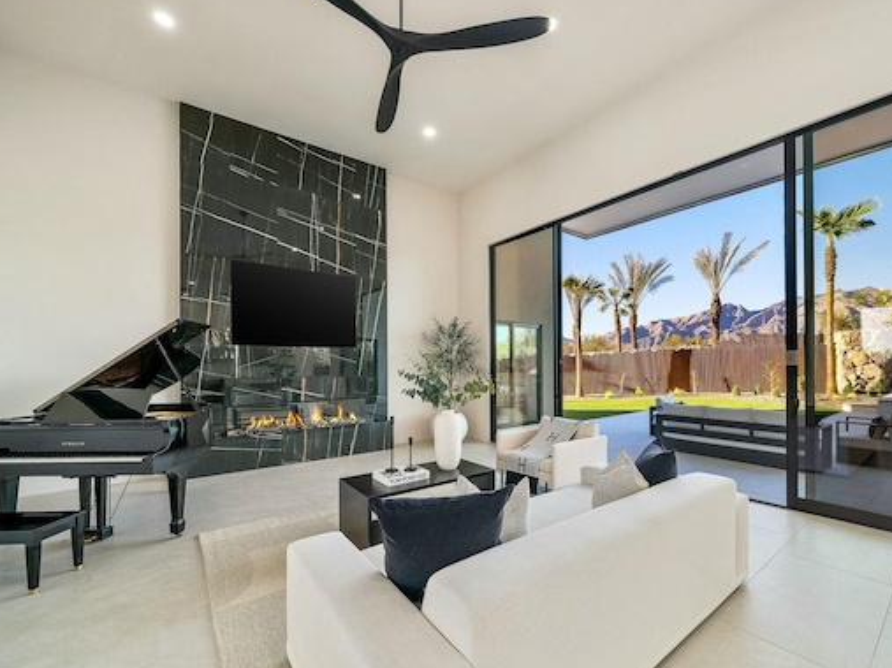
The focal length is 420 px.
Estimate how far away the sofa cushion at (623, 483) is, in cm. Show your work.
Endpoints: (591, 505), (640, 471)
True size ≈ 28.1 cm
Size in the image = sqrt((640 - 591)^2 + (505 - 471)^2) = 60 px
Depth = focal length * true size / size in the image = 420 * 28.1 / 60 = 196.7 cm
